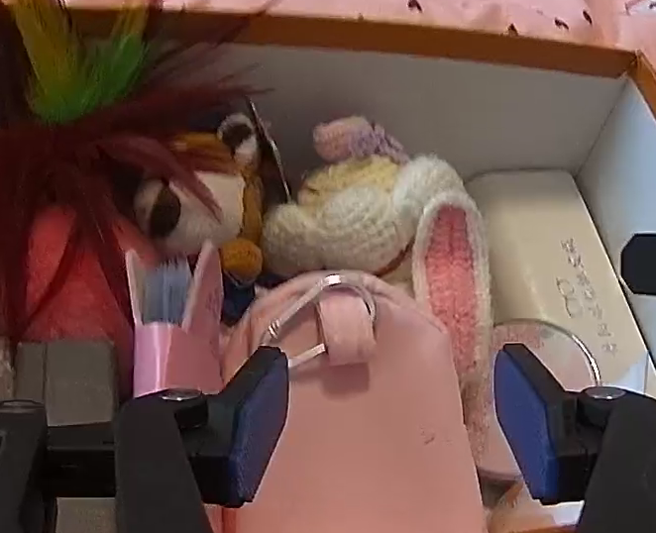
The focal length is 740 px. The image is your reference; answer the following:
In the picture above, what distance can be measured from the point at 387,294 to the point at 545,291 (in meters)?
0.11

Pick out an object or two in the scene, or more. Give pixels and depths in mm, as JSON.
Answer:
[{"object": "pink pouch", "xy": [364, 418], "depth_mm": 254}, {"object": "feathered red toy", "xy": [47, 160], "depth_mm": 261}, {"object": "orange-rimmed box", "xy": [413, 34], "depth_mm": 308}]

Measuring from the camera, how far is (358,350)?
251 millimetres

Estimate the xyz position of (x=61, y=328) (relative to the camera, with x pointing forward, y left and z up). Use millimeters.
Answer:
(236, 89, -22)

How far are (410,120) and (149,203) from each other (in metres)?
0.13

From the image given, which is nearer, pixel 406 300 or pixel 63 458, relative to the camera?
pixel 63 458

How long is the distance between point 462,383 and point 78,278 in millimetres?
148

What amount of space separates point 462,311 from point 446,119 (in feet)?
0.35

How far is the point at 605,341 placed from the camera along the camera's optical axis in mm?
322

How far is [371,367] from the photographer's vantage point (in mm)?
260

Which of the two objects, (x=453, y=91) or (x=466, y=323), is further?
(x=453, y=91)

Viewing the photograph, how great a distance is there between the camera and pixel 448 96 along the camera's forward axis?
337 millimetres

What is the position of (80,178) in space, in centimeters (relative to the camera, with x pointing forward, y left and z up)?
(25.8, 9.1, 3.0)

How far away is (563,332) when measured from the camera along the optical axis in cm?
32.4

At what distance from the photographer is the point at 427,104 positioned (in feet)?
1.12

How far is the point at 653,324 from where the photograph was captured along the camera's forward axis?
323 mm

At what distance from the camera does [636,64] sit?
12.86 inches

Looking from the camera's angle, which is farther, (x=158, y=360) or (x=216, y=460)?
(x=158, y=360)
